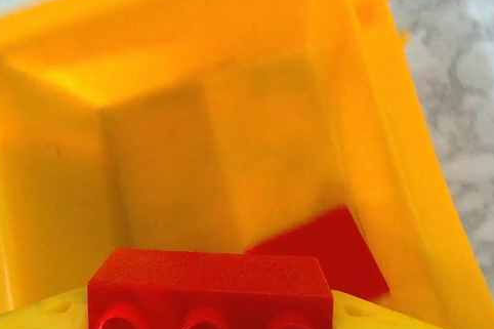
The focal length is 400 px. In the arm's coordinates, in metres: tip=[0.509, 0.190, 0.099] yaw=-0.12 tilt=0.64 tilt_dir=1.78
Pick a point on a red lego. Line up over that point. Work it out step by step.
Red lego: pixel (188, 325)
Where the gripper would land: (207, 312)
Gap right in the picture ≈ 0.003 m
Gap up in the picture ≈ 0.003 m
Picture right, in the arm's axes = (cos(yaw), sin(yaw)) = (cos(-0.12), sin(-0.12)) = (0.993, -0.120)
Picture up, in the arm's axes = (-sin(yaw), cos(yaw)) = (0.120, 0.993)
Move = gap right × picture right + gap up × picture up = 0.003 × (0.993, -0.120) + 0.003 × (0.120, 0.993) = (0.003, 0.003) m
Goal = tip + move = (0.509, 0.190) + (0.003, 0.003) = (0.512, 0.193) m
Distance to move = √(0.003² + 0.003²) = 0.004 m
Lined up before the move (within 0.02 m)? 0.004 < 0.02, so yes
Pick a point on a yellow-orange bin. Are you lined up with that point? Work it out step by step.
Yellow-orange bin: pixel (217, 94)
Where the gripper would land: (207, 312)
Gap right in the picture ≈ -0.015 m, ignoring height (the point only appears right of the landing spot because of the viewpoint)
Gap up in the picture ≈ 0.079 m
Picture right, in the arm's axes = (cos(yaw), sin(yaw)) = (cos(-0.12), sin(-0.12)) = (0.993, -0.120)
Picture up, in the arm's axes = (-sin(yaw), cos(yaw)) = (0.120, 0.993)
Move = gap right × picture right + gap up × picture up = -0.015 × (0.993, -0.120) + 0.079 × (0.120, 0.993) = (-0.005, 0.080) m
Goal = tip + move = (0.509, 0.190) + (-0.005, 0.080) = (0.504, 0.270) m
Distance to move = √((-0.005)² + 0.080²) = 0.080 m
Lined up (within 0.02 m)? 0.080 ≥ 0.02, so no
